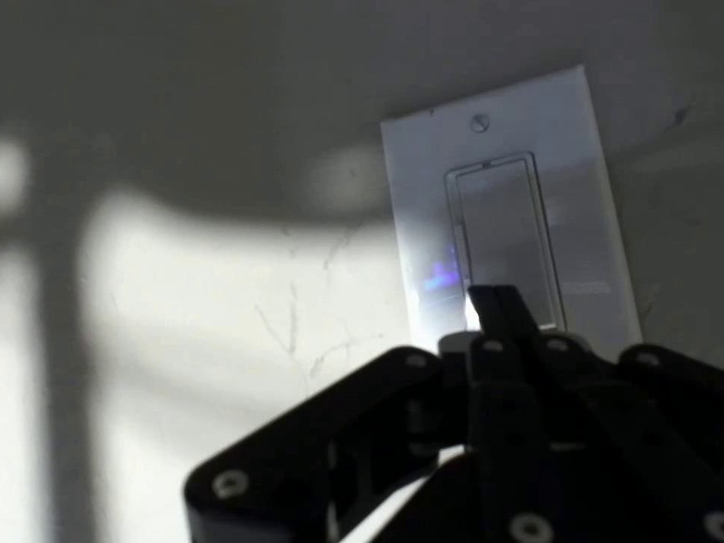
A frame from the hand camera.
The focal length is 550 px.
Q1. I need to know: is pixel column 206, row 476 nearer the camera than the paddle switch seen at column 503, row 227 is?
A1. Yep.

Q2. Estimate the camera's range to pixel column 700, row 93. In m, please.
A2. 0.176 metres.

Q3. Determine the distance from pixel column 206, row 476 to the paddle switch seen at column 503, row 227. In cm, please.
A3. 14.1 centimetres.

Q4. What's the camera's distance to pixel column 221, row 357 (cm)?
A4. 24.5 centimetres.

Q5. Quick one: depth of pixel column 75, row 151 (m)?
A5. 0.282 metres.

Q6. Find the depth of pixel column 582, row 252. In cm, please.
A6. 18.7 centimetres.

